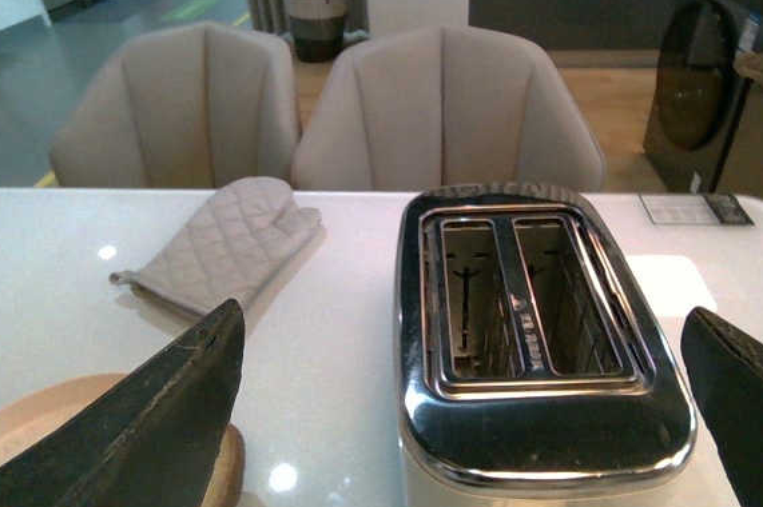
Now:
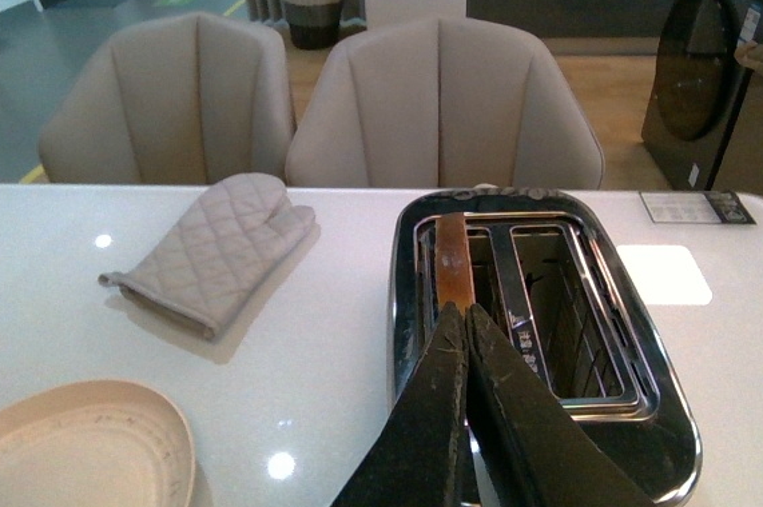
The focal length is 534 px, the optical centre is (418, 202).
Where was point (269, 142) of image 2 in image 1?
[275, 147]
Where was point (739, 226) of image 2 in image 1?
[738, 226]
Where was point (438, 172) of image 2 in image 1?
[442, 178]
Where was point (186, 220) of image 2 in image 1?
[195, 222]
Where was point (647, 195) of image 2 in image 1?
[647, 197]
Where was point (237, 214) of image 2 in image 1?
[244, 215]
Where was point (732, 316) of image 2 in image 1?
[732, 313]
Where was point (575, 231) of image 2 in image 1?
[575, 223]
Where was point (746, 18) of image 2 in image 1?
[744, 28]
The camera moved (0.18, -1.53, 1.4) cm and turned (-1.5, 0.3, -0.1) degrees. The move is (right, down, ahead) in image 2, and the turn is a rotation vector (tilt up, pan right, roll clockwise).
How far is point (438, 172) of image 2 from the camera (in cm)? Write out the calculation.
Match in image 1: (442, 178)
Lens distortion: small
Without the rotation = (442, 178) rotated by (1.5, -0.3, 0.1) degrees = (439, 164)
Shift in y = 164 - 172 = -8 px, too small to triangulate
Depth by eye ≈ 92.0 cm
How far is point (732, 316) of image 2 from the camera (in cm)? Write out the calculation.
Match in image 1: (732, 313)
Lens distortion: small
Without the rotation = (732, 313) rotated by (1.5, -0.3, 0.1) degrees = (726, 299)
Shift in y = 299 - 316 = -17 px
Pixels from centre = 299 - 202 = 97 px
Depth = (focal length * move down - pixels from centre * move ahead) / shift = (534 * (-1.53) - 97 * 1.4) / (-17) = (-817.02 - 135.8) / (-17) = -952.82 / (-17) = 56.0 cm
